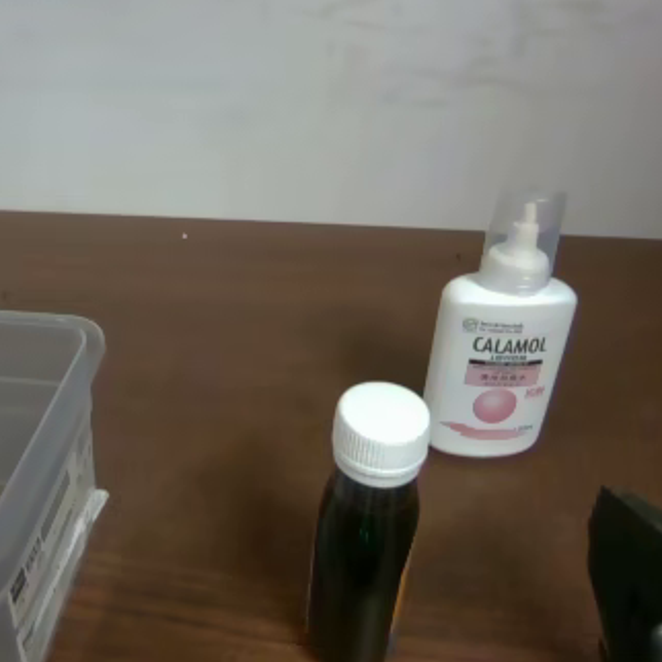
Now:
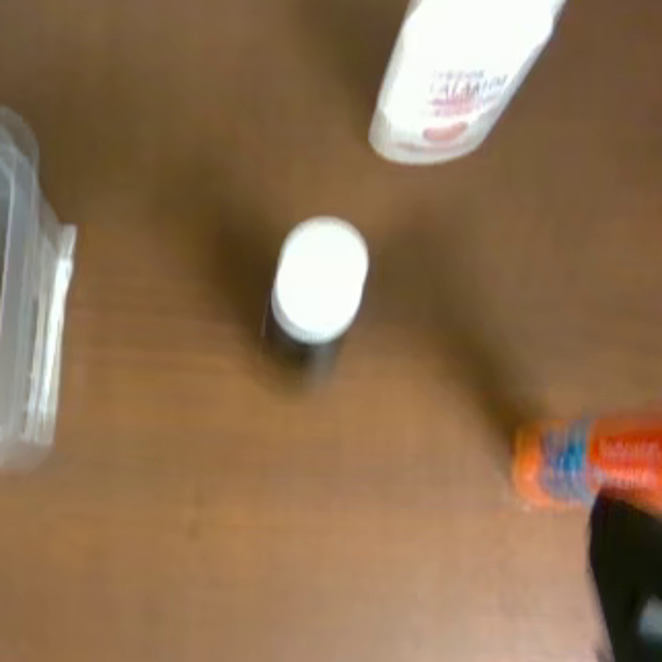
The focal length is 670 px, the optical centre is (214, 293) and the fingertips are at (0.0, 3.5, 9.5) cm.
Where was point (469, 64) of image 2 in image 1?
[506, 317]
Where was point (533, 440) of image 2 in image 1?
out of view
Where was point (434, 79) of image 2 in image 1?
[476, 333]
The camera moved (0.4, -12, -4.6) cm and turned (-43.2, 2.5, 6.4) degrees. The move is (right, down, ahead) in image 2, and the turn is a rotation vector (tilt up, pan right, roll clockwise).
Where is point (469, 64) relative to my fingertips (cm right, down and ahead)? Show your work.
Same point in image 1: (506, 317)
Lens distortion: small
Corrected for the turn = (506, 317) rotated by (43.2, -2.5, -6.4) degrees = (531, -335)
Disparity in y = -335 - 64 = -399 px
Pixels from centre = -335 - 293 = -628 px
Depth = (focal length * move down - pixels from centre * move ahead) / disparity = (670 * (-12) - (-628) * (-4.6)) / (-399) = (-8040 - 2888.8) / (-399) = -10928.8 / (-399) = 27.4 cm
Right of the camera = (x - centre x) * depth / focal length = (469 - 214) * 27.4 / 670 = 10.4 cm
Down from the camera = (y - centre y) * depth / focal length = (64 - 293) * 27.4 / 670 = -9.4 cm
From the fingertips = (right, down, depth) - fingertips = (10.4, -9.4, 27.4) - (0.0, 3.5, 9.5) = (10.4, -12.9, 17.9) cm
If I closed now, would that point be between the fingertips? no
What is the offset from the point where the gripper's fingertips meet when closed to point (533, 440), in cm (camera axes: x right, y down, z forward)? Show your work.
Same point in image 1: out of view, so can't triangulate
Estimated depth ≈ 30.7 cm
Right of the camera ≈ 14.8 cm
Down from the camera ≈ 6.8 cm
From the fingertips = (right, down, depth) - fingertips = (14.8, 6.8, 30.7) - (0.0, 3.5, 9.5) = (14.8, 3.3, 21.2) cm
If I closed now, would that point be between the fingertips? no
